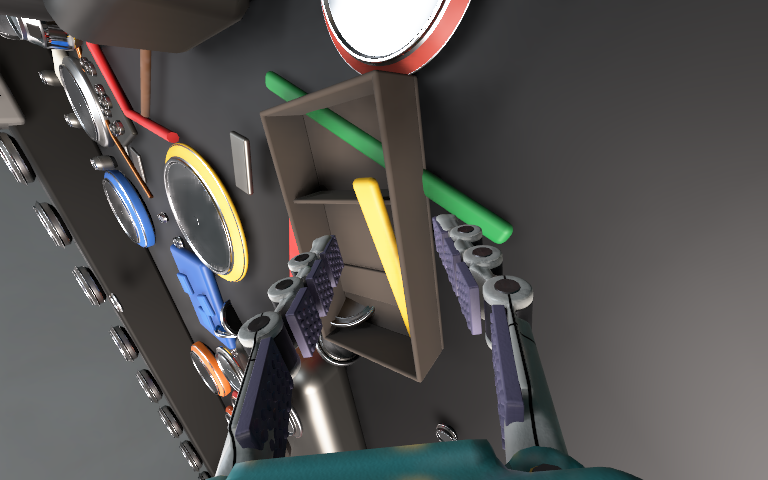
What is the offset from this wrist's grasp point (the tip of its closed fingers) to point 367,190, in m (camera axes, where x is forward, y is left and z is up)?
(0.080, 0.015, 0.050)

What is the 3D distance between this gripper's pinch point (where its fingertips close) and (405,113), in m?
0.140

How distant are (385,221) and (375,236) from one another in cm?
2.3

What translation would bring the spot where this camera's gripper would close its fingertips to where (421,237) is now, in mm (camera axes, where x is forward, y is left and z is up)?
(119, -36, 11)

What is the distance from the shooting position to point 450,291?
1.010ft

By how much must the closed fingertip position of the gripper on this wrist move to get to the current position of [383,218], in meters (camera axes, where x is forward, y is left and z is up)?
(0.093, 0.002, 0.028)

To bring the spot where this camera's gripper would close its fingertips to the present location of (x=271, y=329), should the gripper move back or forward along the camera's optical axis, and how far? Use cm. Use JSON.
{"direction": "back", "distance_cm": 5.6}

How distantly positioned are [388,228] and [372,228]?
0.016 meters

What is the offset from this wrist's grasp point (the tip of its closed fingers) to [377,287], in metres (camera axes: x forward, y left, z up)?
(0.209, 0.010, -0.053)

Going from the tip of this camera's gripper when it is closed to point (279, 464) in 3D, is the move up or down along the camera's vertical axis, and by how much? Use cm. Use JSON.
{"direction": "down", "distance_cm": 2.8}

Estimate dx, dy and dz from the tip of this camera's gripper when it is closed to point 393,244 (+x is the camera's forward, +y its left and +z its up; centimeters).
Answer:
(10.9, -0.8, 0.5)

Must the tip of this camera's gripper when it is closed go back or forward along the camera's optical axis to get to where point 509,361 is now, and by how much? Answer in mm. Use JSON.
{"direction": "back", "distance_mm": 84}

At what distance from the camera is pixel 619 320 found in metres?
0.220

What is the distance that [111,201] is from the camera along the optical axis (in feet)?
3.235

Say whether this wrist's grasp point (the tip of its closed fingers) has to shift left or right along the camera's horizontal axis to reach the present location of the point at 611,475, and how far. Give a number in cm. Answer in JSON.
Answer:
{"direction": "right", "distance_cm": 2.7}

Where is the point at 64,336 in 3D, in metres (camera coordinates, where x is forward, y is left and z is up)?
(1.171, 1.365, -0.412)

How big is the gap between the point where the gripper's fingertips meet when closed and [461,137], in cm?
14.9

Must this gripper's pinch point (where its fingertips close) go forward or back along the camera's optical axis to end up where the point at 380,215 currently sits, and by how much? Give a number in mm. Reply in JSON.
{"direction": "forward", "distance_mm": 91}

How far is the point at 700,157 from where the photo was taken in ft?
0.535

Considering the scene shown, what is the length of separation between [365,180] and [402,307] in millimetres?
156
